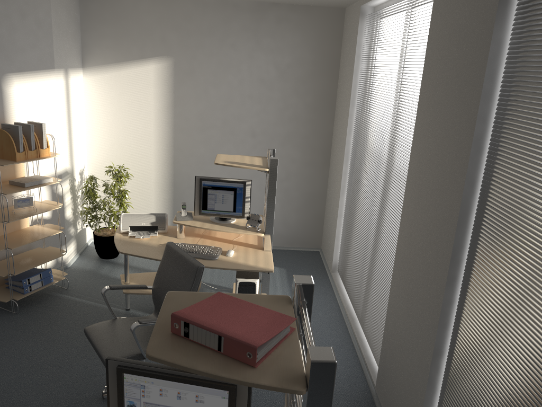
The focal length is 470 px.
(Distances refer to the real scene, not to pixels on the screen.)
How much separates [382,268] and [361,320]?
0.80 meters

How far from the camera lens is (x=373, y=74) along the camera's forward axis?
4303 millimetres

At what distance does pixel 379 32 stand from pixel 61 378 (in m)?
3.89

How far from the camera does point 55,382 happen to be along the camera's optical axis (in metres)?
3.43

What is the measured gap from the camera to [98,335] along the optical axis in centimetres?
309

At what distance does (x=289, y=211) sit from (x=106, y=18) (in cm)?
312

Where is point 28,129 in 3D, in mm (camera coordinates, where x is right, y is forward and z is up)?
(-2144, 4156, 659)

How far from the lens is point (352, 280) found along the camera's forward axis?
467 centimetres

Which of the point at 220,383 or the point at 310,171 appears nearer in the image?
the point at 220,383

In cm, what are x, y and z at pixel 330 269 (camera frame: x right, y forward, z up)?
(70, 552, -77)

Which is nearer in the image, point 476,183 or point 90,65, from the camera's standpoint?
point 476,183

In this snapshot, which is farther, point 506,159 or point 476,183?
point 476,183

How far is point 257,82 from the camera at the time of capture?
18.3 feet

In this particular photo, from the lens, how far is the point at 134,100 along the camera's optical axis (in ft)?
18.3

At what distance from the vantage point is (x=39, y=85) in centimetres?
456

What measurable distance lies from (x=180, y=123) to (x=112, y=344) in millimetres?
3267

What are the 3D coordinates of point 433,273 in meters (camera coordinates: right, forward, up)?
(0.89, 2.58, -0.39)

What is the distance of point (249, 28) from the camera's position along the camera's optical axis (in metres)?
5.40

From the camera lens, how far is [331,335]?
427 cm

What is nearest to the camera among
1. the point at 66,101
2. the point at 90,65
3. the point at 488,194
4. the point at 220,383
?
the point at 220,383

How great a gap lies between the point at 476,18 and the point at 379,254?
2.04 m

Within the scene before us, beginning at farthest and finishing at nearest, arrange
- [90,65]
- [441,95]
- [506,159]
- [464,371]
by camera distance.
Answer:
[90,65]
[441,95]
[464,371]
[506,159]

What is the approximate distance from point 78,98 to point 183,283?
128 inches
